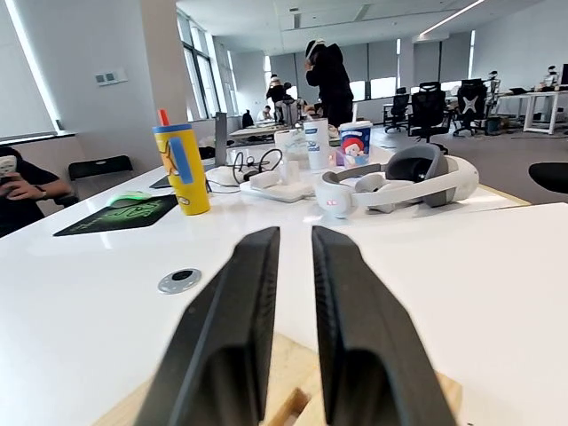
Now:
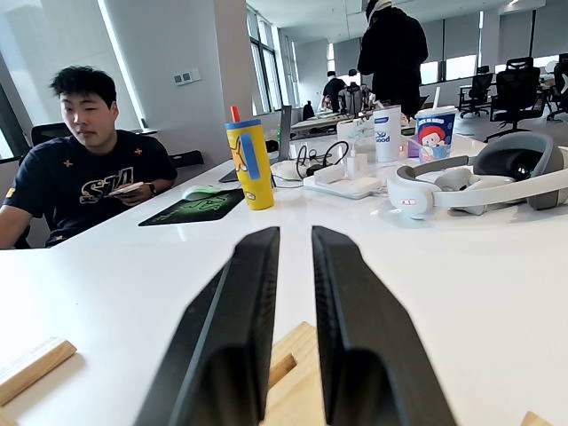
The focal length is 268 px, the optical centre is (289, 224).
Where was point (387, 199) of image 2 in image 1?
[316, 201]
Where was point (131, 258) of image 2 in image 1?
[44, 271]
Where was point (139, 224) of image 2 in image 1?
[55, 234]
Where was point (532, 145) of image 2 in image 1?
[426, 155]
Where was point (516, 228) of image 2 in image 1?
[415, 222]
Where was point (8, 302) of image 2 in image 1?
out of view
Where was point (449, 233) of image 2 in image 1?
[365, 229]
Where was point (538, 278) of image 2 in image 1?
[429, 260]
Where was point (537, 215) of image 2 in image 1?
[432, 211]
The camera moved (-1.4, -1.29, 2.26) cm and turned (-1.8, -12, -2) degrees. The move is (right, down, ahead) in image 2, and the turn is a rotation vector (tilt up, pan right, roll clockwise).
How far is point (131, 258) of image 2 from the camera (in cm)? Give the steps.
Same point in image 1: (44, 271)
Lens distortion: small
Corrected for the turn = (44, 271) rotated by (1.8, 12, 2) degrees = (131, 250)
Shift in y = 250 - 258 = -8 px, too small to triangulate
Estimated depth ≈ 51.7 cm
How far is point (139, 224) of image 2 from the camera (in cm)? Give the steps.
Same point in image 1: (55, 234)
Lens distortion: small
Corrected for the turn = (55, 234) rotated by (1.8, 12, 2) degrees = (140, 219)
Shift in y = 219 - 224 = -5 px, too small to triangulate
Estimated depth ≈ 71.2 cm
